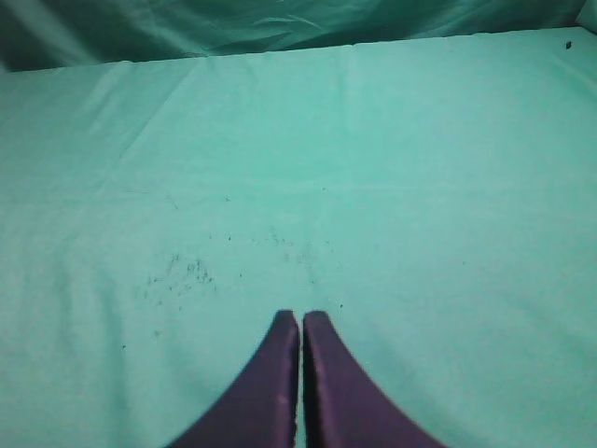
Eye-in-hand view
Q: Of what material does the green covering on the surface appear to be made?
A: The green covering appears to be made of fabric.
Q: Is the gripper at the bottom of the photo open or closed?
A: Closed, or very nearly so
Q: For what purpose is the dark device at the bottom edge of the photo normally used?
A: Grasping and holding objects
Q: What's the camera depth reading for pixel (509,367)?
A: 25.0 centimeters or so.
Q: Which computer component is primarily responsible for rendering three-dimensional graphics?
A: The graphics processing unit (GPU)
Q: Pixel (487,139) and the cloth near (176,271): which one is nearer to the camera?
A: The cloth near (176,271) is nearer.
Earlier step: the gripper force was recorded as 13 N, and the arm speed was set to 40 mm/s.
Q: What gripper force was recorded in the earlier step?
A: 13 N
